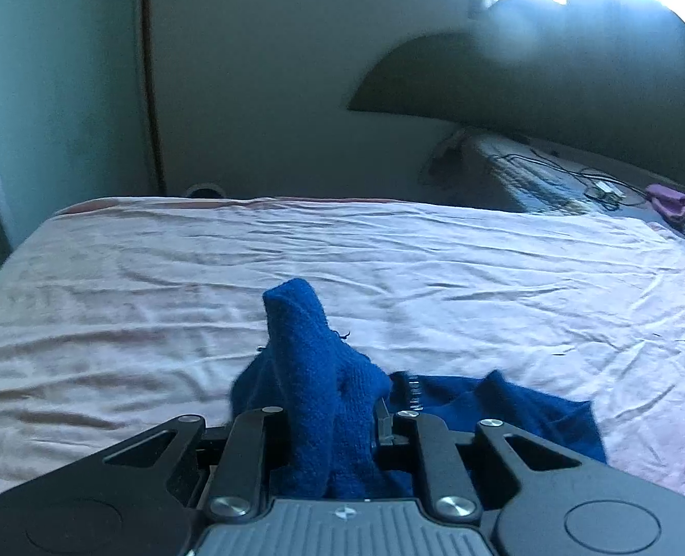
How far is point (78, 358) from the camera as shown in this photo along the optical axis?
284 mm

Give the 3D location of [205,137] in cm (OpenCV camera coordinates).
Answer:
(-50.2, -52.6, 129.5)

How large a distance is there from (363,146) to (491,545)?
4.426 feet

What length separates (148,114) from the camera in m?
1.208

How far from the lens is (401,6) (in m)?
1.003

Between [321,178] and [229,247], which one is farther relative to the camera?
[321,178]

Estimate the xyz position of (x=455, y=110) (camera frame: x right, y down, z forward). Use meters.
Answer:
(0.386, -0.583, 1.192)

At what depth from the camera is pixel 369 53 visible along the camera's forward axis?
3.629 ft

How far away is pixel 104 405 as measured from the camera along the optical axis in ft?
0.821

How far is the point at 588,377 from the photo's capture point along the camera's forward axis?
0.996 ft

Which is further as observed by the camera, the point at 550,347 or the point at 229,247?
the point at 229,247

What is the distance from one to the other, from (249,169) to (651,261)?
1.287 metres

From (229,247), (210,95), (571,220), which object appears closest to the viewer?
(229,247)

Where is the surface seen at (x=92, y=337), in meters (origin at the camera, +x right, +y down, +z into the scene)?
(-0.238, 0.052, 0.306)

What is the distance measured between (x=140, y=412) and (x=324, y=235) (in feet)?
0.993

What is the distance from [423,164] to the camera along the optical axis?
1.317 metres

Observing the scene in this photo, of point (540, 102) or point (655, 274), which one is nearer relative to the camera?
point (655, 274)

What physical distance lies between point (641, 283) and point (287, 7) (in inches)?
48.37

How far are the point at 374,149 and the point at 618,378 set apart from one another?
115.5 centimetres

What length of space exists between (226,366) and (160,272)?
0.545ft

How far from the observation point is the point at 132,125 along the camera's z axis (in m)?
1.129

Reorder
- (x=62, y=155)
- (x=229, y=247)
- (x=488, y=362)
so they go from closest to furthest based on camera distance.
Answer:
(x=488, y=362) → (x=229, y=247) → (x=62, y=155)

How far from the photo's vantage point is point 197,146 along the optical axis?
51.73 inches
